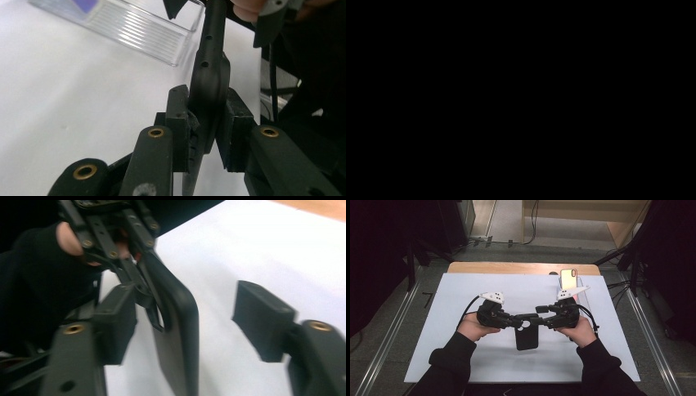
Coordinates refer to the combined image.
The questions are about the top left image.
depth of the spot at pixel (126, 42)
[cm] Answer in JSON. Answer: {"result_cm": 32.8}
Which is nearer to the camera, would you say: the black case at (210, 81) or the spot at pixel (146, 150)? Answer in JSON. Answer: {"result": "spot at pixel (146, 150)"}
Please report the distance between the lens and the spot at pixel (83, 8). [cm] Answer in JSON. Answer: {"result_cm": 33.7}
